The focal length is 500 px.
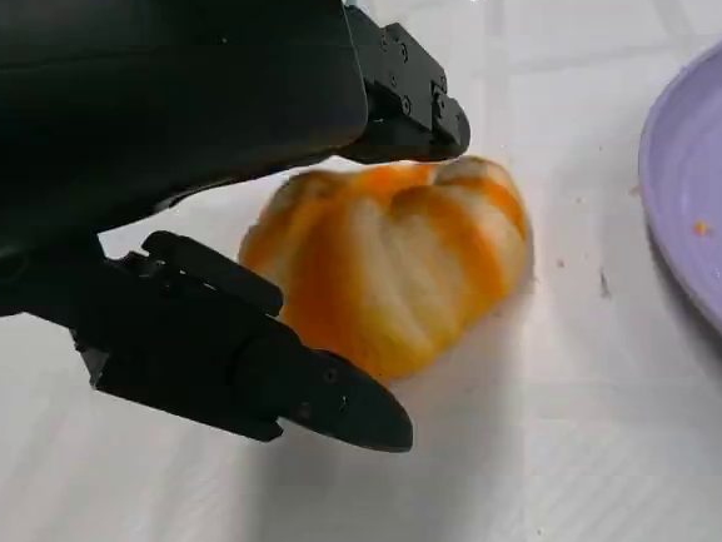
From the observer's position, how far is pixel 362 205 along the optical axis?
0.497 ft

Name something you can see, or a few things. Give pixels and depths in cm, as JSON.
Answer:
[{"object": "bread", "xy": [394, 259], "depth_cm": 14.7}]

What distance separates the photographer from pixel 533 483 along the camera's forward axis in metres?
0.140

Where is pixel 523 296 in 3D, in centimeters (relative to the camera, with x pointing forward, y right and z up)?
(17.8, 5.9, -0.9)

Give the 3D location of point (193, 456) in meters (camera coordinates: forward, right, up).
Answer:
(0.178, -0.060, -0.066)

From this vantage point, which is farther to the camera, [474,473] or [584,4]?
[584,4]

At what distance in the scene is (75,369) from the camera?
0.219 m

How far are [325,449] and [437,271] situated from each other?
2.78 inches

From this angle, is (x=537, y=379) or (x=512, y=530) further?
(x=537, y=379)

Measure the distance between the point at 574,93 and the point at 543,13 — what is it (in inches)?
3.27

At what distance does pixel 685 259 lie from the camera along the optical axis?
0.149 metres

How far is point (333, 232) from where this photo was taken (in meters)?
0.148

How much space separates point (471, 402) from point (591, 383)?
3.8 cm

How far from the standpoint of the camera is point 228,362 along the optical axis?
9.2 centimetres

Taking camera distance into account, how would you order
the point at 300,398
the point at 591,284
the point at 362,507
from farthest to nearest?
1. the point at 591,284
2. the point at 362,507
3. the point at 300,398

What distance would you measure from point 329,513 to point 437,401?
0.160ft

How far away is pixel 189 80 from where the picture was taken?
0.063 m

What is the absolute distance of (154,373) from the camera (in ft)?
0.274
